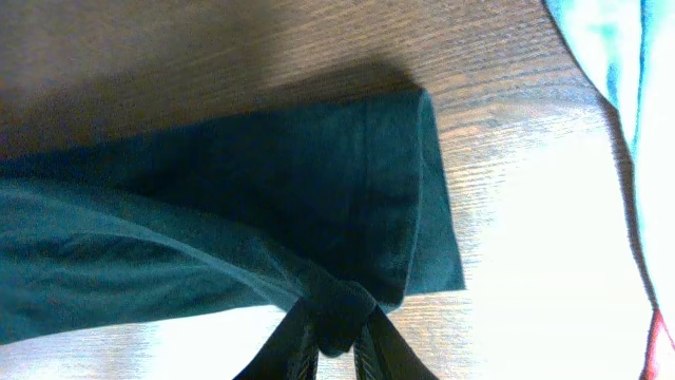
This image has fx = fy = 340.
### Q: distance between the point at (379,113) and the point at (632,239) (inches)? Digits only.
5.4

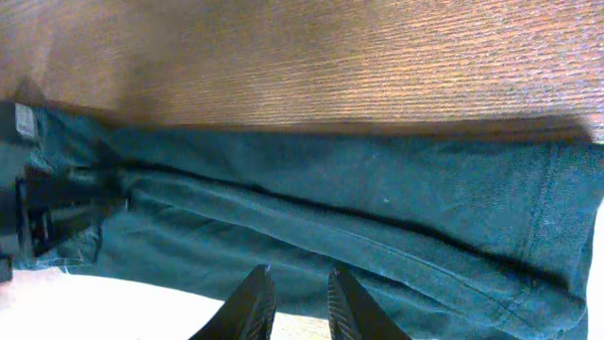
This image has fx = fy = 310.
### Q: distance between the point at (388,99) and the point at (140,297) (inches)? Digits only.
12.0

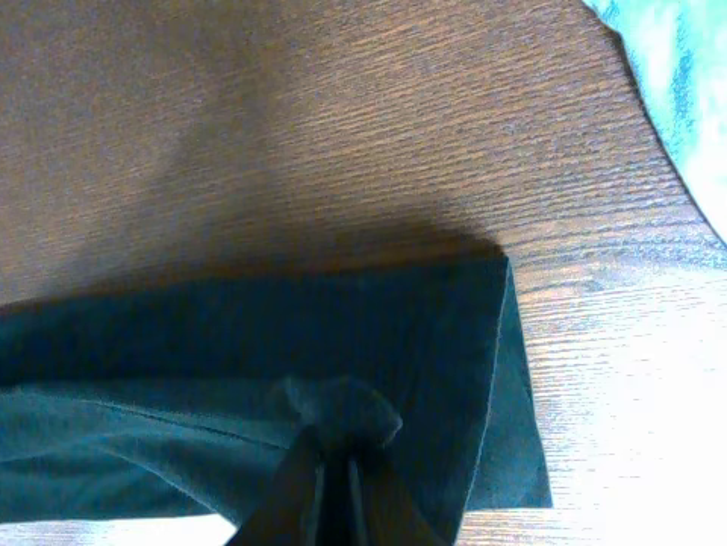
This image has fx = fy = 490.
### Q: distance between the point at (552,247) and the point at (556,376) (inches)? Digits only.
2.0

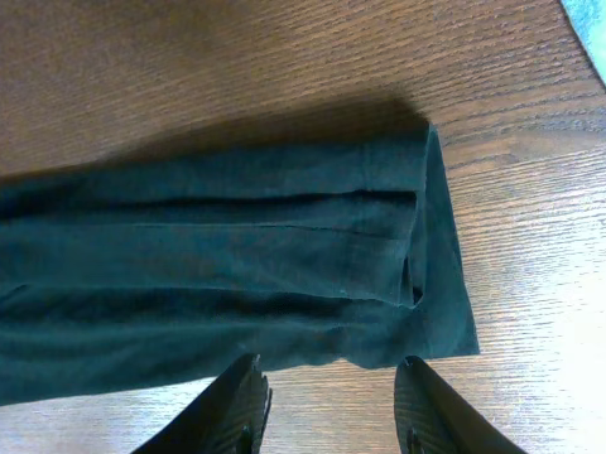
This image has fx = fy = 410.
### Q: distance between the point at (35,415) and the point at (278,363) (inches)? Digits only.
8.5

